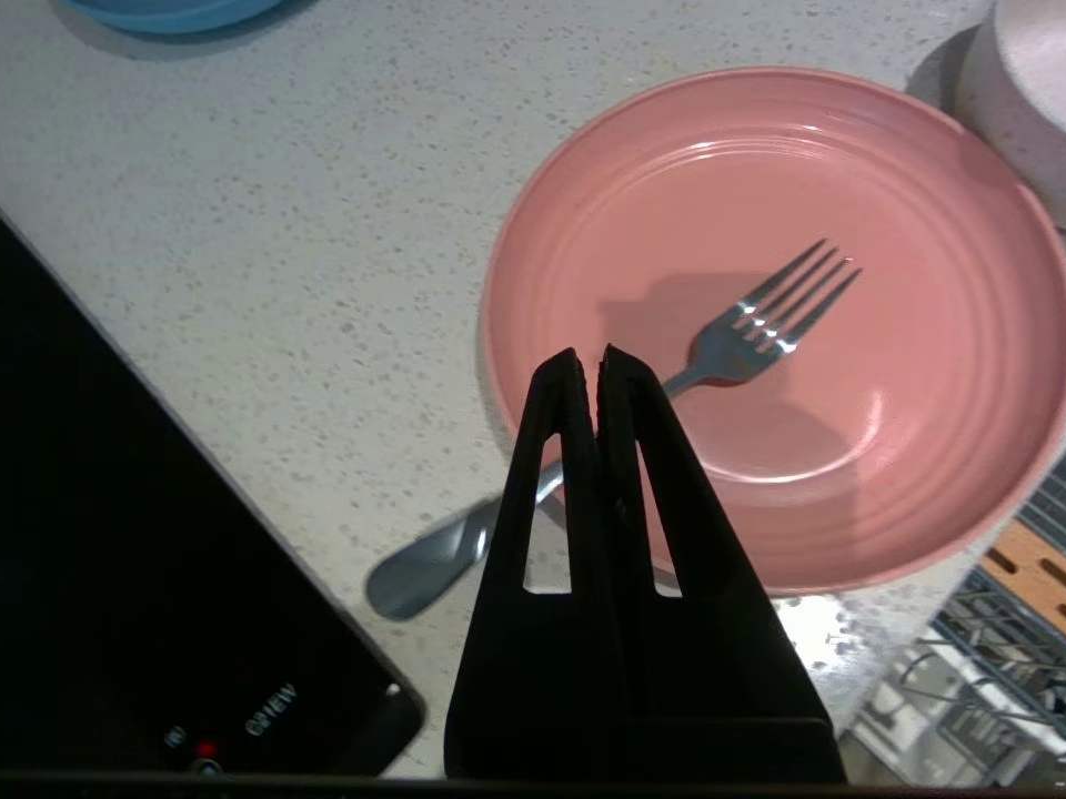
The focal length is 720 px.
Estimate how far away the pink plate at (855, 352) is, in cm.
24.8
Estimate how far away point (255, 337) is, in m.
0.311
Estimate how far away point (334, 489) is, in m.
0.285
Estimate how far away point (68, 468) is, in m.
0.299
